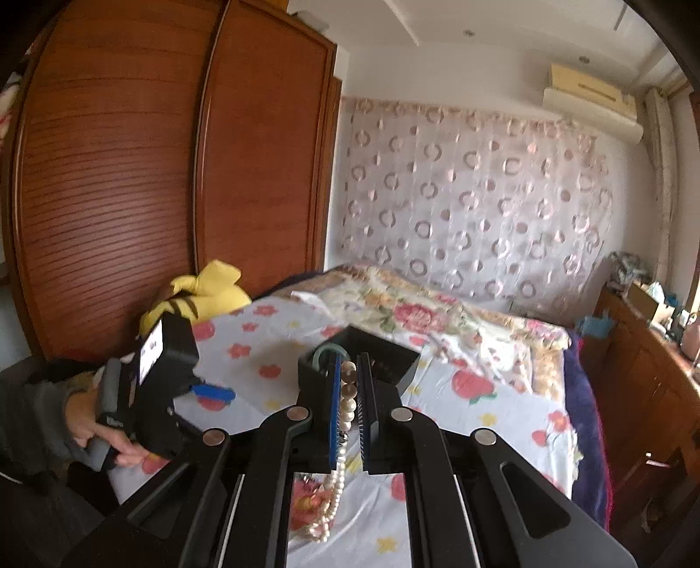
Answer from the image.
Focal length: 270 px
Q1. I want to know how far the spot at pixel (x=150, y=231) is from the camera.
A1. approximately 71.4 cm

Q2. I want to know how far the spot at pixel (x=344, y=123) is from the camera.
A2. approximately 208.2 cm

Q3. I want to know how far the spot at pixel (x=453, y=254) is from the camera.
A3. approximately 201.0 cm

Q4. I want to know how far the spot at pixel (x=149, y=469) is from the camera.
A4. approximately 19.0 cm

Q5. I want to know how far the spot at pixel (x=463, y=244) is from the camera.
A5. approximately 194.7 cm

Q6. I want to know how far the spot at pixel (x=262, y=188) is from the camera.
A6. approximately 107.0 cm

